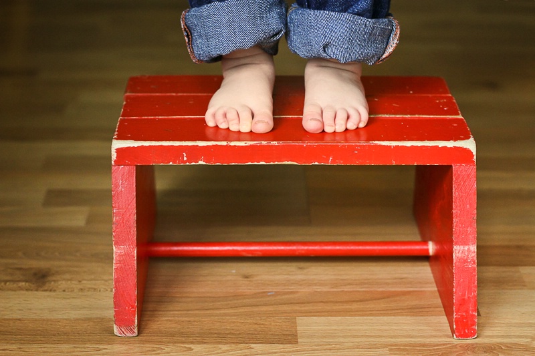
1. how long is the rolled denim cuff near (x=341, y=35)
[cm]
9.7 cm
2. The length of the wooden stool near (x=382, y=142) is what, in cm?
31.0 cm
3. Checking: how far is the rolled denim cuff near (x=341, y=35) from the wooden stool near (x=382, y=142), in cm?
11.0 cm
